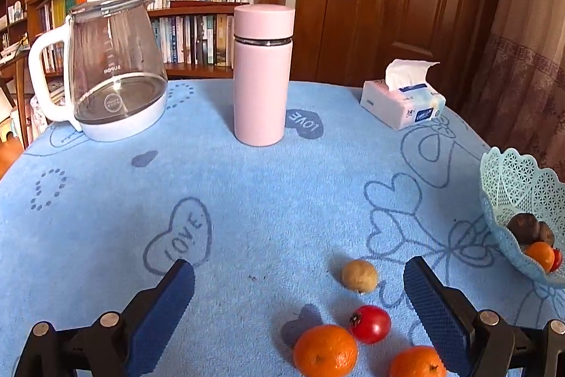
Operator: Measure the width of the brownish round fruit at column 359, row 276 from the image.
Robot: 3.0 cm
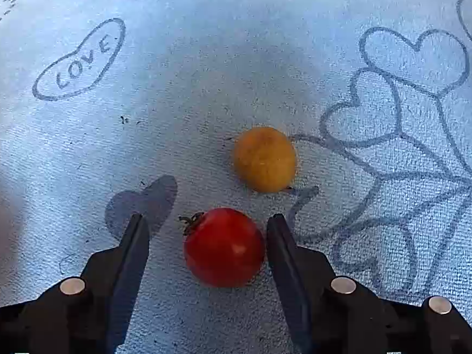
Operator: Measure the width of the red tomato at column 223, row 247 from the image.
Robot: 2.9 cm
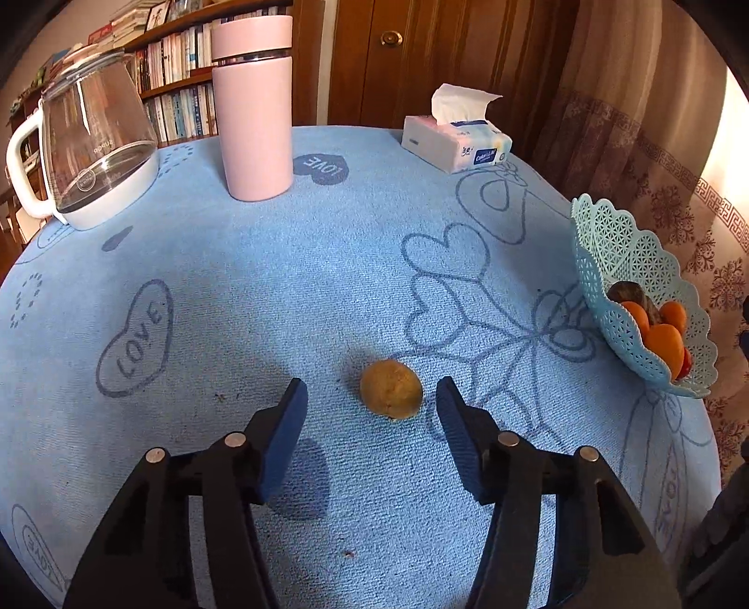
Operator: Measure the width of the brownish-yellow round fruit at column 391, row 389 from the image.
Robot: 2.7 cm
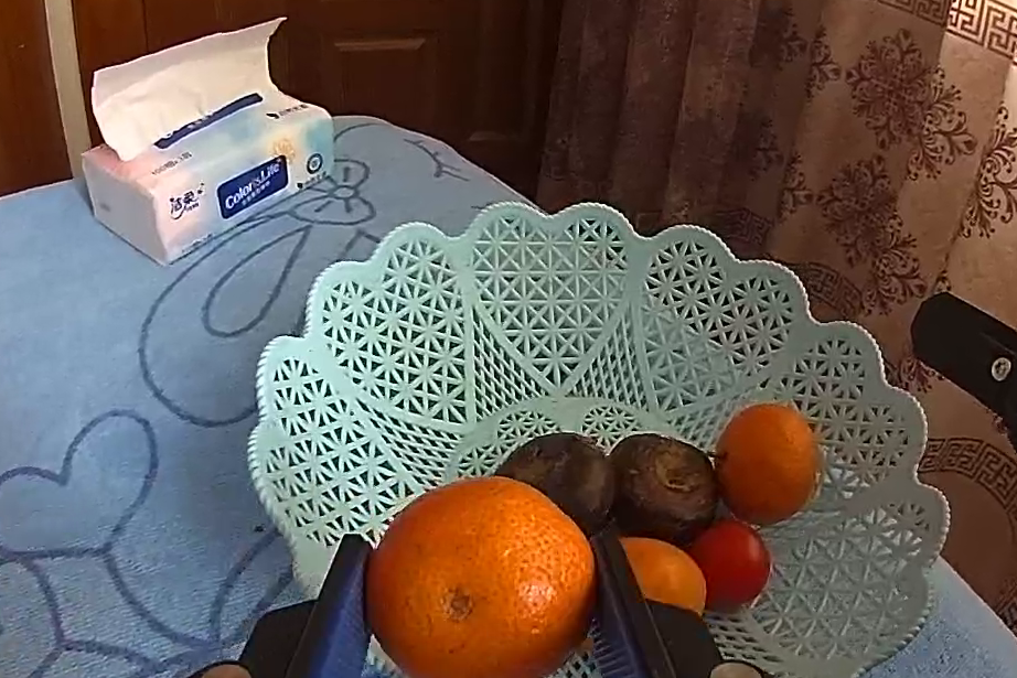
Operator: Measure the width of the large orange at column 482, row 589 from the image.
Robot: 3.7 cm
